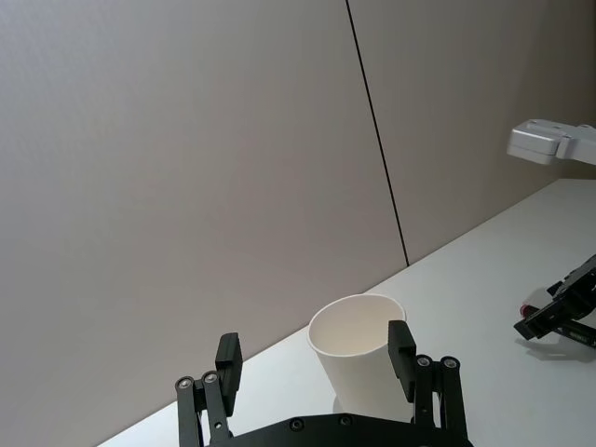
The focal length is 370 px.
Relative to the camera, pixel [358, 409] sits at a depth of 318 mm.
From the lens, pixel [126, 96] is about 392 mm away.
Seen from the camera, pixel [140, 301] lies at a depth of 427 mm.
The z-distance from the camera to pixel [317, 176] is 513 mm.
By my estimate, pixel [343, 109] is 517 mm from the camera.
By my estimate, pixel [6, 124] is 348 mm from the camera.
In camera coordinates, pixel [63, 75] has a depth of 364 mm.
